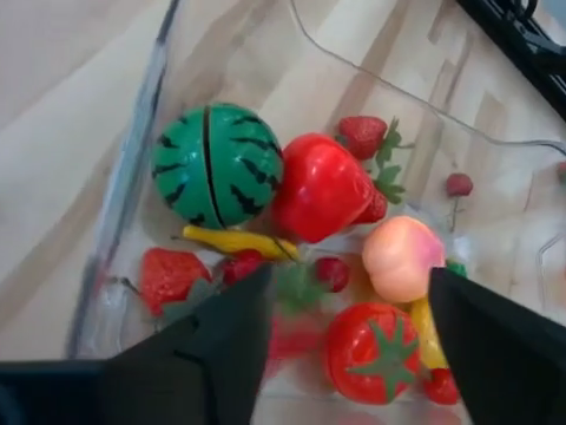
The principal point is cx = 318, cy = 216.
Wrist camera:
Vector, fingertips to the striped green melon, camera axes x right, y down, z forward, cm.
(-5.4, -4.1, 5.6)
